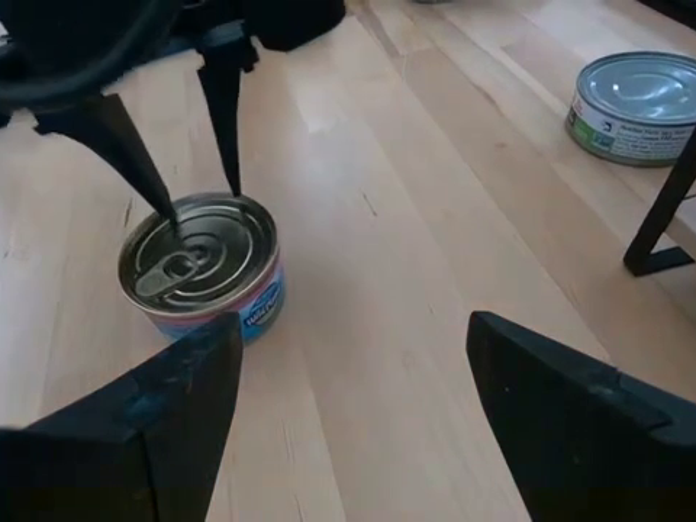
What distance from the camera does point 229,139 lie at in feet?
0.781

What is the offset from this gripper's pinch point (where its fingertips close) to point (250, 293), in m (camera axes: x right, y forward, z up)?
(-0.049, 0.118, 0.002)

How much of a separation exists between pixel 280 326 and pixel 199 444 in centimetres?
18.8

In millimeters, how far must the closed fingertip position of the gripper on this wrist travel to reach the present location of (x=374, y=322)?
155

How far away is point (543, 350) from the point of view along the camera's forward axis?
8.6cm

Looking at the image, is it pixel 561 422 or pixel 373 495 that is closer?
pixel 561 422

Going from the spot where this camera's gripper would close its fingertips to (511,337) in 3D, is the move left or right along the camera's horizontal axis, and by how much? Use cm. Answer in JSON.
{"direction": "right", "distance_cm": 3.0}

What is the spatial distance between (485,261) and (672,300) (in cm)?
9.4

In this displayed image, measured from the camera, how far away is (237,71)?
0.221 m

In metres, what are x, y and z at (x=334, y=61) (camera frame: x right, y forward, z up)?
(-0.014, 0.449, 0.189)

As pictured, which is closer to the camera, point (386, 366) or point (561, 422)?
point (561, 422)

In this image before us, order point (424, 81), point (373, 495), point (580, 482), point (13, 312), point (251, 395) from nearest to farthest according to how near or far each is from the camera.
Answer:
point (580, 482) < point (373, 495) < point (251, 395) < point (13, 312) < point (424, 81)

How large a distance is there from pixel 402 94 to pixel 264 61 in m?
0.156

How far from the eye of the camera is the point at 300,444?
22.3 centimetres

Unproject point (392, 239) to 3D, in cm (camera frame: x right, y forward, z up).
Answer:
(2.7, 30.2, 1.3)

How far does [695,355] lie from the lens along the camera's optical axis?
23.8 cm

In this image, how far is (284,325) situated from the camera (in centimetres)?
26.6

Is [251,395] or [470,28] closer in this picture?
[251,395]

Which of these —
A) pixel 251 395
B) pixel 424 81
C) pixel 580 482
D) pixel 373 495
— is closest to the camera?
pixel 580 482

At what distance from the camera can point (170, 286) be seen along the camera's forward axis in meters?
0.229

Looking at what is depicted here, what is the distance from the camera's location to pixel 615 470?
66 millimetres

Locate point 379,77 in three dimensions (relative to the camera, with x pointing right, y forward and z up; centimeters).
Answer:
(2.7, 42.2, 16.2)

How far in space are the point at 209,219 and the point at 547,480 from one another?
0.214m

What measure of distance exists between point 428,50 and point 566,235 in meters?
0.240

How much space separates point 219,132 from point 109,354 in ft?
0.466

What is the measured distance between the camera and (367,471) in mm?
213

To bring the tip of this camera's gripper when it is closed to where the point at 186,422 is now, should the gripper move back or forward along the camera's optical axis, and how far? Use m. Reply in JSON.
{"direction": "back", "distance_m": 0.037}
